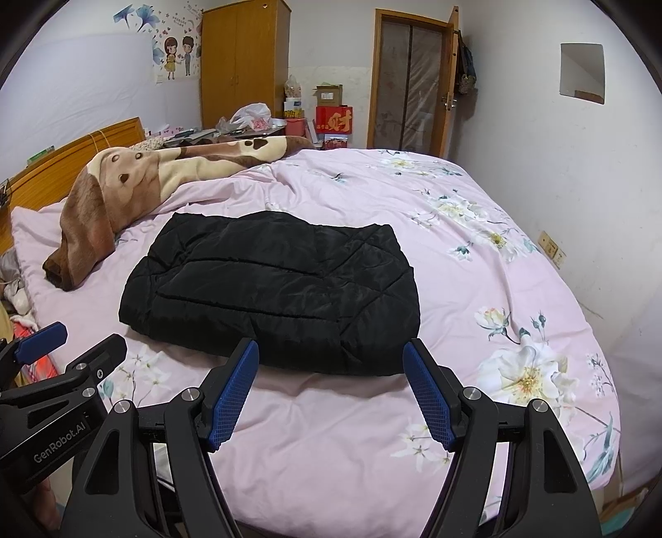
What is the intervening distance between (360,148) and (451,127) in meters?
1.153

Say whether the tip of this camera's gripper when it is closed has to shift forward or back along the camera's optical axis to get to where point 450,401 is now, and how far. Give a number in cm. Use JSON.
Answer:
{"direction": "back", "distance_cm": 5.9}

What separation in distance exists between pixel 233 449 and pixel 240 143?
3.978ft

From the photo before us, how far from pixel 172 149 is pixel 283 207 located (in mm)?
585

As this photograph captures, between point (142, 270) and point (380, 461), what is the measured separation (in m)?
0.498

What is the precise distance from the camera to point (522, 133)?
1.175m

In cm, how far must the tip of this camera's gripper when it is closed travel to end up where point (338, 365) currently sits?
19.1

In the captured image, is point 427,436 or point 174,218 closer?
point 427,436

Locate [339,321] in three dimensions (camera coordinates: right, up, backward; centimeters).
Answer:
(1.1, -5.3, -30.9)

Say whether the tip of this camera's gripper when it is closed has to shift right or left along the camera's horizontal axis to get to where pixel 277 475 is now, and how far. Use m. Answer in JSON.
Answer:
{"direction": "left", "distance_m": 0.062}

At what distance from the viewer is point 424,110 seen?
251.7 centimetres

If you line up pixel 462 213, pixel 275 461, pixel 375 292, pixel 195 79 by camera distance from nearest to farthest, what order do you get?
pixel 275 461 → pixel 375 292 → pixel 462 213 → pixel 195 79

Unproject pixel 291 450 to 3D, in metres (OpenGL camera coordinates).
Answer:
(-0.046, -0.208, -0.254)

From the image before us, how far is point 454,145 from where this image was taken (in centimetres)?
237.8

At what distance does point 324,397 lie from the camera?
31.6 cm

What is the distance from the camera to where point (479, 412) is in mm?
63

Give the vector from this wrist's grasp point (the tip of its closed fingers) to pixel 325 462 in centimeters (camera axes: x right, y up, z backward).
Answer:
(-0.7, -18.0, -11.5)

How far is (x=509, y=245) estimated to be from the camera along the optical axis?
521 mm

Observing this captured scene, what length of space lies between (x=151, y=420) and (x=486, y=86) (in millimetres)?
2693

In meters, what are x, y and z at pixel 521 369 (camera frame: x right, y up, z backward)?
(0.313, -0.149, -0.311)

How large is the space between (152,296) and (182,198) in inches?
22.02

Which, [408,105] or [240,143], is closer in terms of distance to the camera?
[240,143]

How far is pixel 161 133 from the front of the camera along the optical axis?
1.363 metres

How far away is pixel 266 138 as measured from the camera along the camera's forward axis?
109.5 cm

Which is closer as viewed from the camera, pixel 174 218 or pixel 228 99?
pixel 174 218

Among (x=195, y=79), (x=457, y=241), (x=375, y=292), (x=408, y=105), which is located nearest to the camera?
(x=375, y=292)

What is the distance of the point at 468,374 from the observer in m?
0.331
